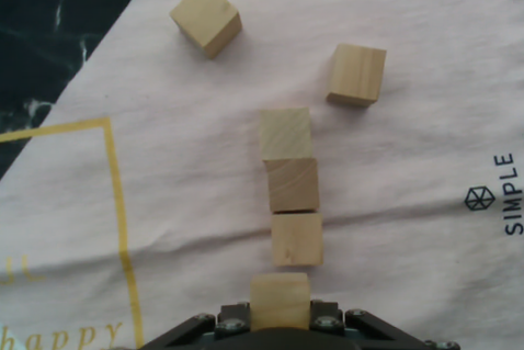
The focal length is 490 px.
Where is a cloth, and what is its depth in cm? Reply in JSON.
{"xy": [476, 277], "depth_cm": 31.6}
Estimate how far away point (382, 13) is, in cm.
31.9
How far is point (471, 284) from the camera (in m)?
0.315
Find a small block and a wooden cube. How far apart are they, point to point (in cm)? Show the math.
Small block: at (293, 178), depth ~ 29.0 cm
Wooden cube: at (296, 227), depth ~ 29.1 cm
Gap across the image ~ 2.9 cm
Depth gap = 29.1 - 29.0 = 0.1 cm
Total distance = sqrt(gap across the image**2 + depth gap**2) = sqrt(2.9**2 + 0.1**2) = 2.9 cm
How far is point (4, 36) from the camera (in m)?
0.320
